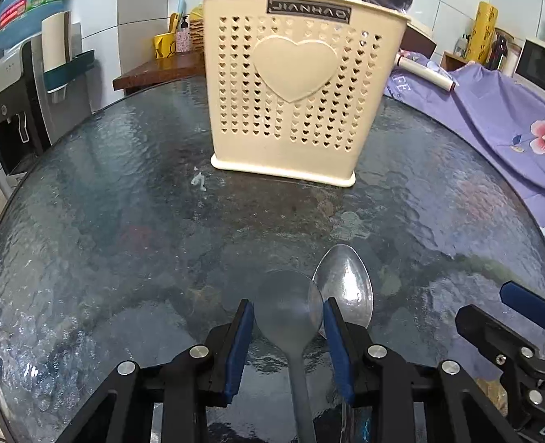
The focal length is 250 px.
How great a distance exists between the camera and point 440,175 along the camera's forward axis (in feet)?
0.86

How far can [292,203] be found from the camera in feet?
0.65

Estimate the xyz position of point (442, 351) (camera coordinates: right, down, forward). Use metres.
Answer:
(0.107, 0.081, 0.115)

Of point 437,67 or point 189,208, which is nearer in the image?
point 189,208

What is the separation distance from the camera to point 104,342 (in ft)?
0.36

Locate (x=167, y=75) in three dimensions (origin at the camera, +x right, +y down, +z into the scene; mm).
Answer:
(-306, -423, 586)

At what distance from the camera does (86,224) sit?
6.73 inches

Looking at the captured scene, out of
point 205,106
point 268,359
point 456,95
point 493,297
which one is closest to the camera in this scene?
point 268,359

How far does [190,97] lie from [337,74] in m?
0.32

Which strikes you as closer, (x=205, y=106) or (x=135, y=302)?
(x=135, y=302)

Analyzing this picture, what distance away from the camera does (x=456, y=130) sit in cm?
53.3

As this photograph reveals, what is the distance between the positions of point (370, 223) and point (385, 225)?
0.52 inches

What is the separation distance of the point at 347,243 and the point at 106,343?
0.17 m

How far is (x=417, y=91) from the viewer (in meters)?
0.57

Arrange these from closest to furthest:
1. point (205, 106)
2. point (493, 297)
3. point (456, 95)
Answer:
point (493, 297) → point (205, 106) → point (456, 95)

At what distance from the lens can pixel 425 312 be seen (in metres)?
0.14

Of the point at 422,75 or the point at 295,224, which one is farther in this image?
the point at 422,75

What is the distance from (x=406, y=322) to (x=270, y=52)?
0.651 feet

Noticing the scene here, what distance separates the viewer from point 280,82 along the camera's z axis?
158 millimetres

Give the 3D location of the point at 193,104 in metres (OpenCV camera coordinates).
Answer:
(-0.126, -0.185, 0.350)

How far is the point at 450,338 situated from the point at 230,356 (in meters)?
0.14

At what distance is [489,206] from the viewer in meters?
0.23

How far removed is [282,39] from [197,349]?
0.18 metres
